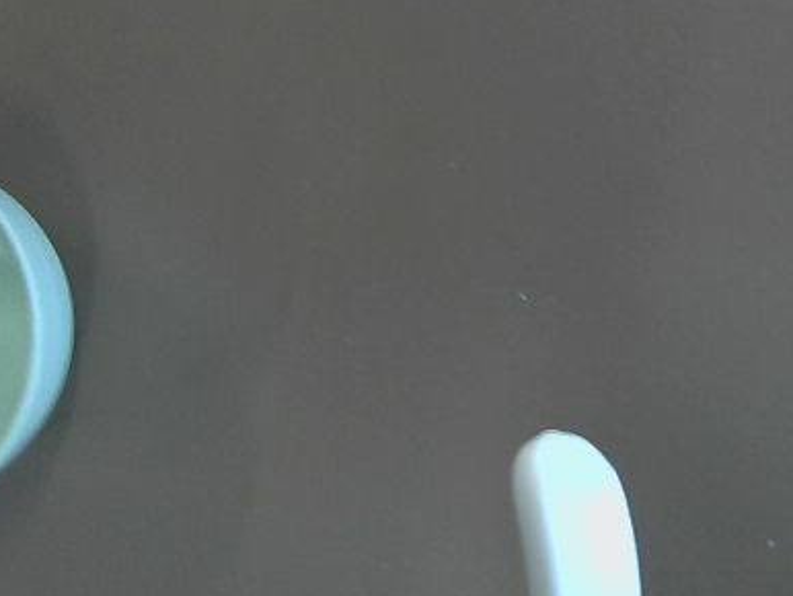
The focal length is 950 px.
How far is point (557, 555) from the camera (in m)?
0.133
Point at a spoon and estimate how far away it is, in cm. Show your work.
Pixel: (576, 557)
Edge pixels: (526, 575), (638, 560)
Size in the image = sqrt((638 - 526)^2 + (575 - 560)^2) = 113 px
True size: about 1.6 cm
Depth = focal length * true size / size in the image = 950 * 1.6 / 113 = 13.5 cm
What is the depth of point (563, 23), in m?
0.355
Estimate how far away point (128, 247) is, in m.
0.379
